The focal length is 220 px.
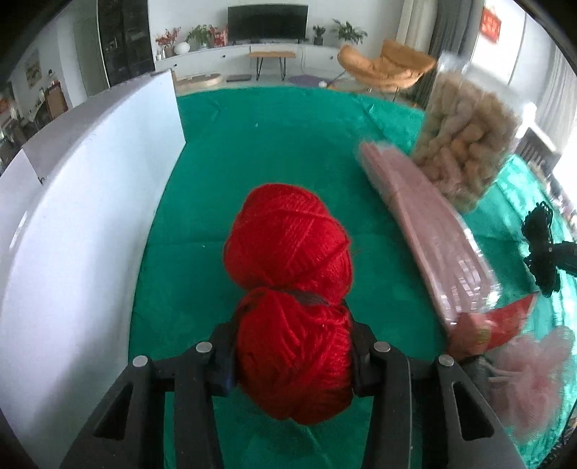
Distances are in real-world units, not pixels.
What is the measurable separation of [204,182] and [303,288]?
0.155 metres

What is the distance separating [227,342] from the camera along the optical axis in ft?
0.269

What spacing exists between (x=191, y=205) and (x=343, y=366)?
0.171 metres

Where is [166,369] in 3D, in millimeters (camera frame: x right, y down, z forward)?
(-49, 49, 67)

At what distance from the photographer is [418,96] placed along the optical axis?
6.564 ft

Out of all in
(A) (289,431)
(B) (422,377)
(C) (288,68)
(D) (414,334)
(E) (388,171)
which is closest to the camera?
(B) (422,377)

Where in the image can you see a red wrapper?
(512, 318)

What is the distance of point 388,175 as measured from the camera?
0.595ft

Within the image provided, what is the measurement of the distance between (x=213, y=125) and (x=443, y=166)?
0.287m

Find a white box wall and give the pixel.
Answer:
(83, 217)

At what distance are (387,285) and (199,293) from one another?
133 millimetres

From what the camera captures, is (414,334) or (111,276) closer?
(111,276)

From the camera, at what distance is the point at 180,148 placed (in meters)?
0.220

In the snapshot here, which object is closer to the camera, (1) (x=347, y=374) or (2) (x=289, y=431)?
(1) (x=347, y=374)

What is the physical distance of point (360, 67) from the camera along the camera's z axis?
1.360 meters

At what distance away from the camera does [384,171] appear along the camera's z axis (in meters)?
0.183

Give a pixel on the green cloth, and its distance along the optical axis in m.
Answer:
(252,152), 0.223 m

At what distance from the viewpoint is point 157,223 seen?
16.6cm

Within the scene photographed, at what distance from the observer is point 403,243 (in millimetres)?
172

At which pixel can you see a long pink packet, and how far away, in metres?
(433,231), 0.163 metres

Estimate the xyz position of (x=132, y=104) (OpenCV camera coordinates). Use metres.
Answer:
(-0.119, -0.105, 0.108)
